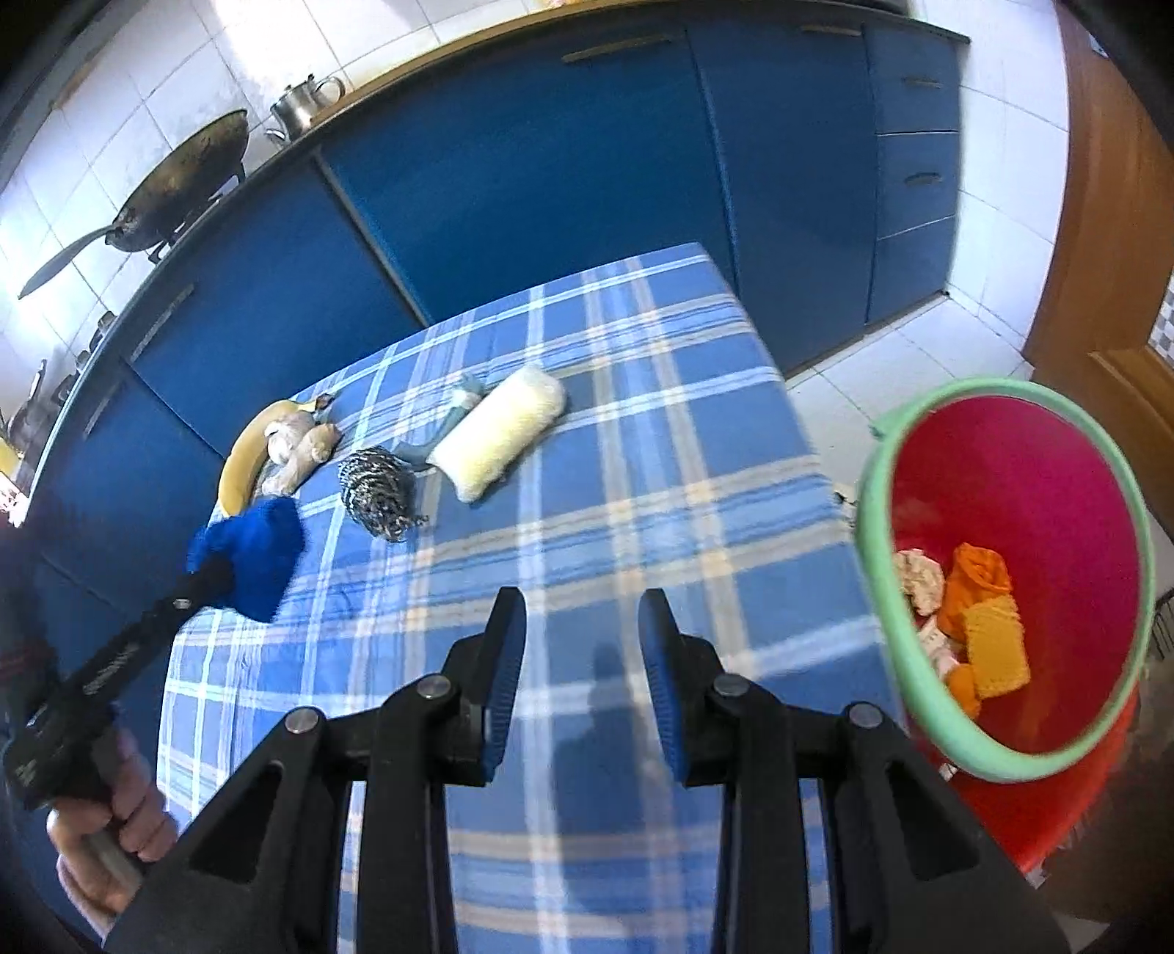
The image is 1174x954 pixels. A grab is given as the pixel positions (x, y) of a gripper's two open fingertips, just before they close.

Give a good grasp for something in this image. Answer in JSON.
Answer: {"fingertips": [[432, 427], [507, 483]]}

